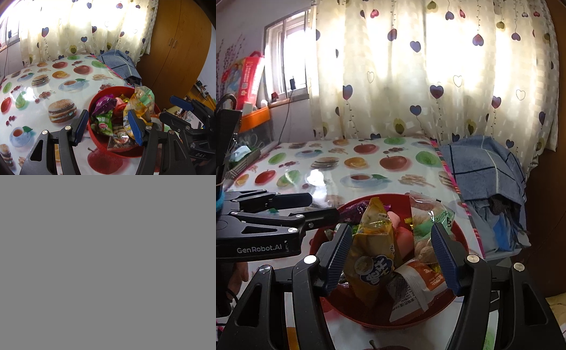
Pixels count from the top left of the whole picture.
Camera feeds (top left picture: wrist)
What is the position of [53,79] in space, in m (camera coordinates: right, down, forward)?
(-0.238, -0.049, 0.309)

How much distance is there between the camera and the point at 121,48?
2.577 feet

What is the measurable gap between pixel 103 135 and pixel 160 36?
1.004 meters

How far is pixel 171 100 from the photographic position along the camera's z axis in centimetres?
13.3

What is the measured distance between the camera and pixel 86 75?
1.220 ft

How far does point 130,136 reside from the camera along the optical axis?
0.468 ft

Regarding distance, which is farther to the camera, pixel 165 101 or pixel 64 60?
pixel 165 101

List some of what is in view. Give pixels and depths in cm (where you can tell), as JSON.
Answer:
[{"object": "red bowl", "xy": [94, 99], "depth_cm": 21.4}, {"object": "wooden wardrobe", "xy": [175, 47]}, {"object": "table", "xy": [40, 86], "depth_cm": 26.2}, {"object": "blue checked cloth", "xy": [121, 63], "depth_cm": 62.0}, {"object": "purple packet", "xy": [104, 105], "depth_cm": 18.0}, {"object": "green packet", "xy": [105, 124], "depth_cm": 16.2}]

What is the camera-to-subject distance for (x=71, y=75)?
1.149ft

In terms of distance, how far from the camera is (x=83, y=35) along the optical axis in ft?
1.540

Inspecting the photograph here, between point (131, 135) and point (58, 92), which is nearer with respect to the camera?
point (131, 135)

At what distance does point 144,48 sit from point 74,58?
0.744m

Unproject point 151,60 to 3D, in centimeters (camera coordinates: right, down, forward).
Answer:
(50.2, -34.5, 81.6)

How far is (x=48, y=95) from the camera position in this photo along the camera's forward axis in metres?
0.243

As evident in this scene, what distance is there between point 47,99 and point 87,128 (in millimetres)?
171

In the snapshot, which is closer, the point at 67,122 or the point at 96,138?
the point at 96,138

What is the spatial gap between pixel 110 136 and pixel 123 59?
65.0 cm

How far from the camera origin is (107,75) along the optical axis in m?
0.392
